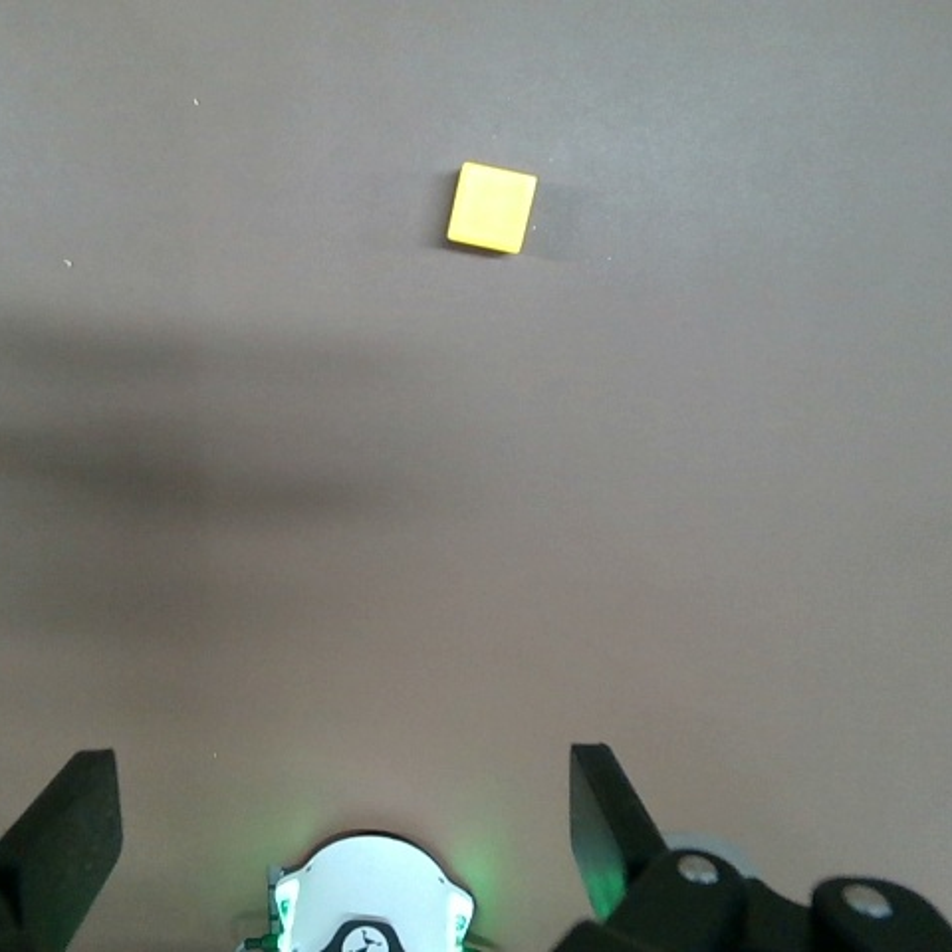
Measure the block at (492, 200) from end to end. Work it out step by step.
True size ≈ 5.0 cm
Edges: (483, 246), (500, 168)
Size in pixels = √((500 − 483)² + (246 − 168)²) = 80 px
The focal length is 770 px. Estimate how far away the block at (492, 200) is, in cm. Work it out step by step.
Depth = focal length × true size ÷ size in pixels = 770 × 5.0 ÷ 80 = 48.1 cm
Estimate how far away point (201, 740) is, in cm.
70.4
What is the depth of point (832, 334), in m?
0.562
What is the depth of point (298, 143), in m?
0.546
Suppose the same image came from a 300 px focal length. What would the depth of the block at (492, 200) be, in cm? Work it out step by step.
Depth = focal length × true size ÷ size in pixels = 300 × 5.0 ÷ 80 = 18.8 cm
